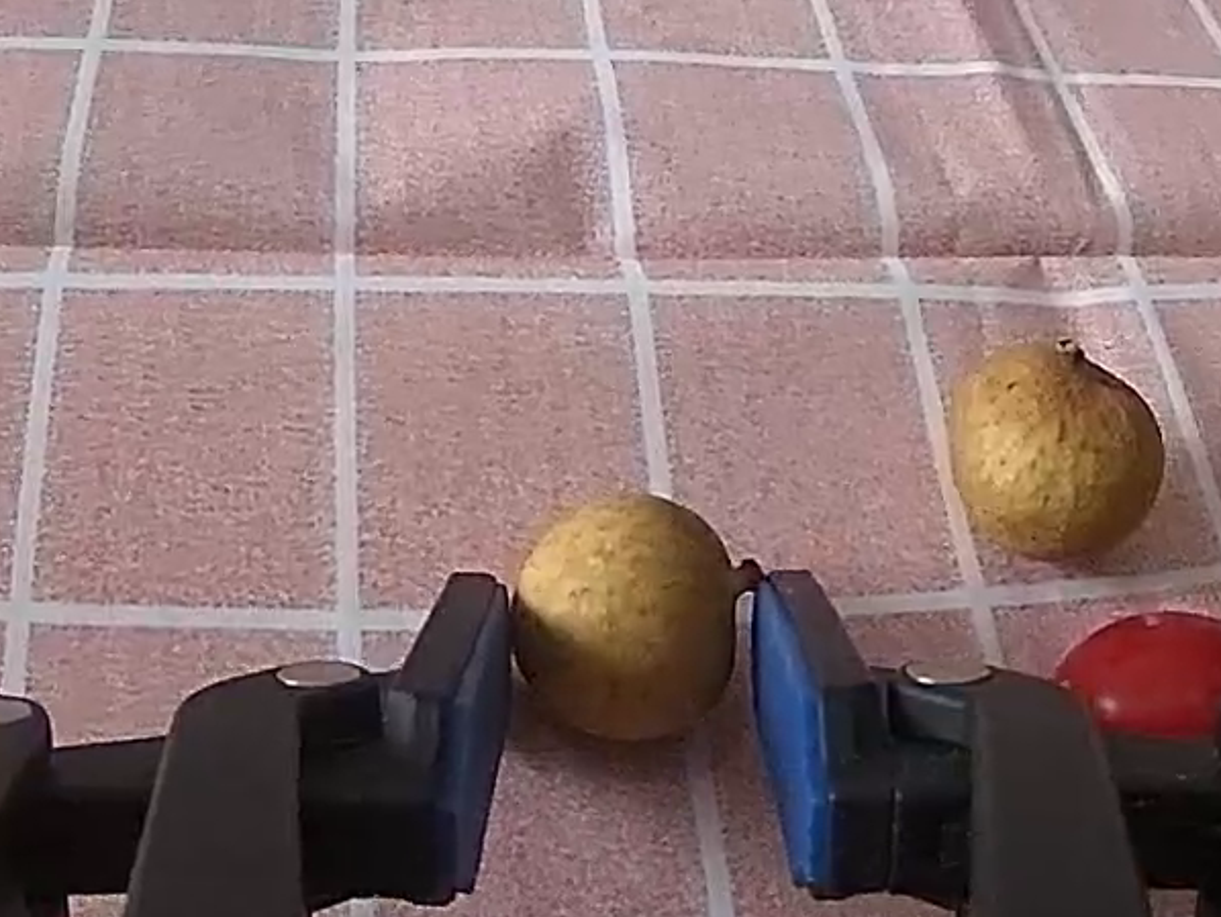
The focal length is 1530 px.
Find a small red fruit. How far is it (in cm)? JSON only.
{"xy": [1154, 677], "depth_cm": 15.5}
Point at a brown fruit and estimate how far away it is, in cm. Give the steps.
Position in the image: (1052, 448)
Endpoints: (1055, 344), (1055, 560)
Apparent size = 560 − 344 = 216 px
Real size ≈ 2.6 cm
Depth = focal length × real size ÷ apparent size = 1530 × 2.6 ÷ 216 = 18.4 cm
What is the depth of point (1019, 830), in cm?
8.0
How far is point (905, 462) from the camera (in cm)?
19.3
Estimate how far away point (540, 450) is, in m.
0.185
